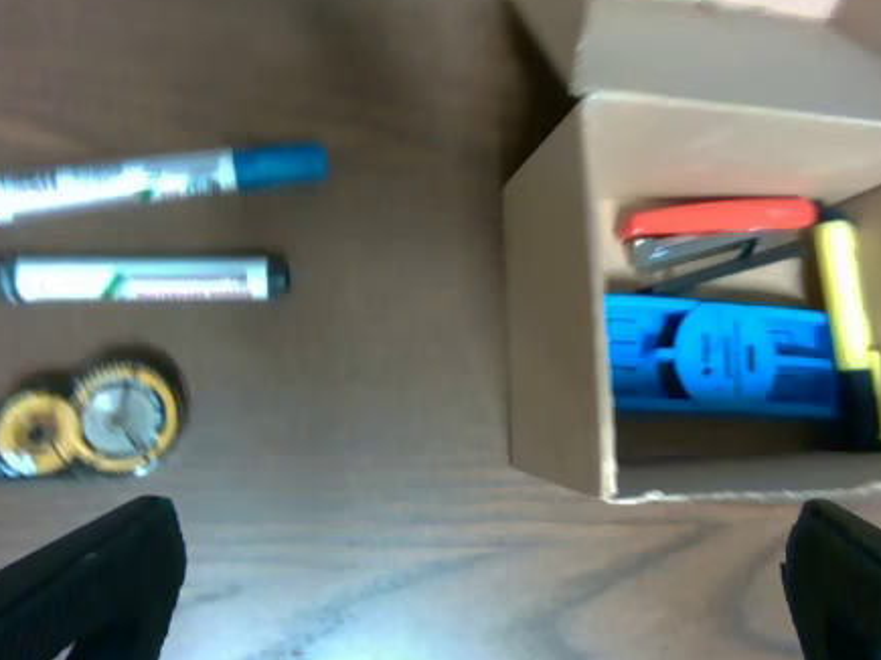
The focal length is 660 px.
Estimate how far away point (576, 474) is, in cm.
22.3
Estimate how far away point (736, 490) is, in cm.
22.2
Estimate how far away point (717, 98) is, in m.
0.240
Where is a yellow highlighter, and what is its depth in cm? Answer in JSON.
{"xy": [867, 416], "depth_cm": 31.0}
